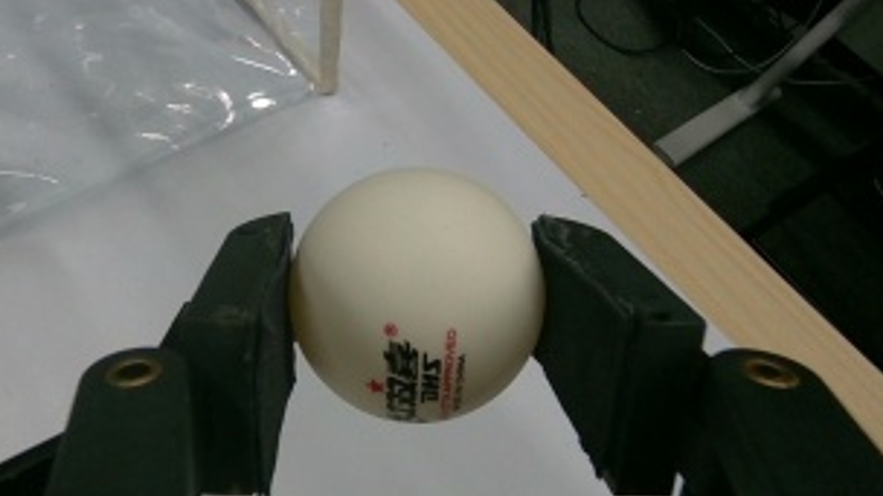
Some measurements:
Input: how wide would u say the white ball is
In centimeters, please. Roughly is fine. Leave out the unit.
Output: 4
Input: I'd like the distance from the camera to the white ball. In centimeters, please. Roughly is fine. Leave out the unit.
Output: 8
